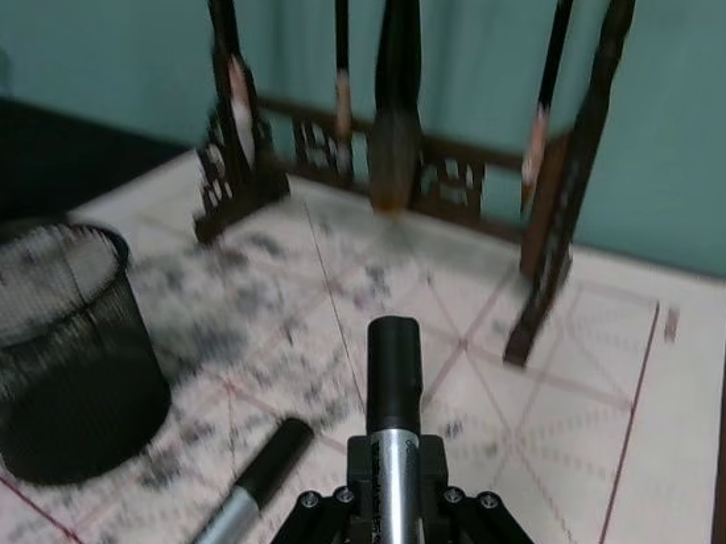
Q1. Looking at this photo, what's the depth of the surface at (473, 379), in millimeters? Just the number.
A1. 297

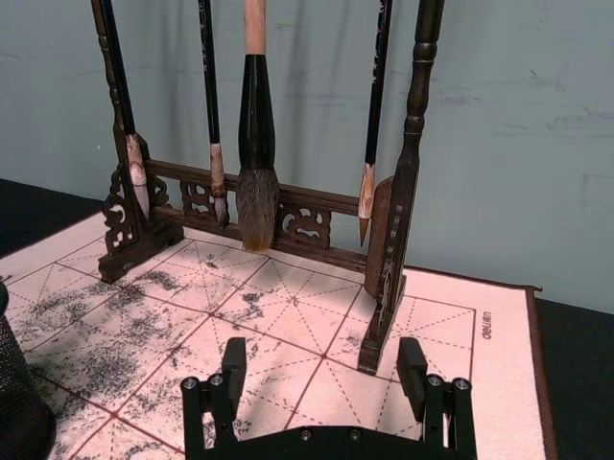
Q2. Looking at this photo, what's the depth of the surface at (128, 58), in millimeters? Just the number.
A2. 427

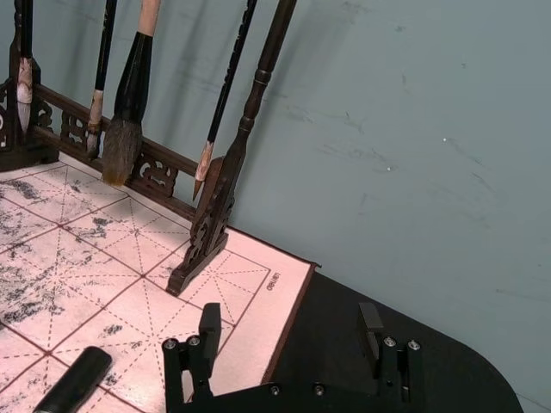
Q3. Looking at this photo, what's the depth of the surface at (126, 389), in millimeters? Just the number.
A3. 228

